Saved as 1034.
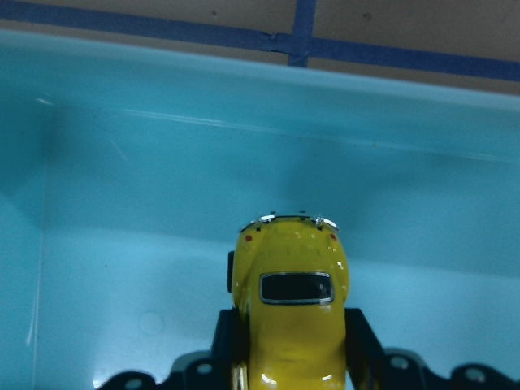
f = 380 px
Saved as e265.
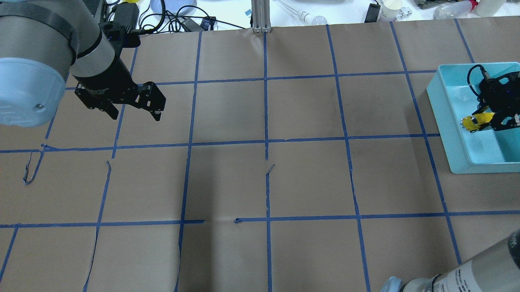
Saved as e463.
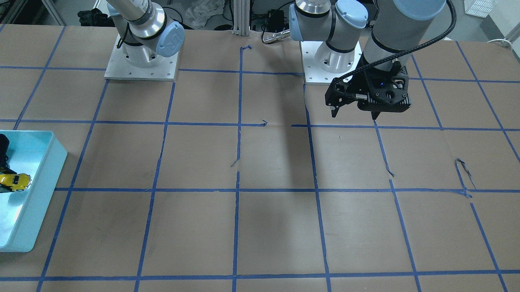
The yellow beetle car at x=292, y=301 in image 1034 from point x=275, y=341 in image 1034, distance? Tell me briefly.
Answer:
Just about 0.6 in.
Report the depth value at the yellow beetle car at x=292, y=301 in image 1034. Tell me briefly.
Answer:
I'd estimate 5.3 in.
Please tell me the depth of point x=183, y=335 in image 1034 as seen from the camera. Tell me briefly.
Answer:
It's about 8.3 in away.
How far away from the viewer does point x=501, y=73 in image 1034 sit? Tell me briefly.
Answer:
It's about 7.8 in away.
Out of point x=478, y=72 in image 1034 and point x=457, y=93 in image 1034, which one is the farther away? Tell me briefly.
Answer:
Point x=478, y=72 in image 1034 is deeper.
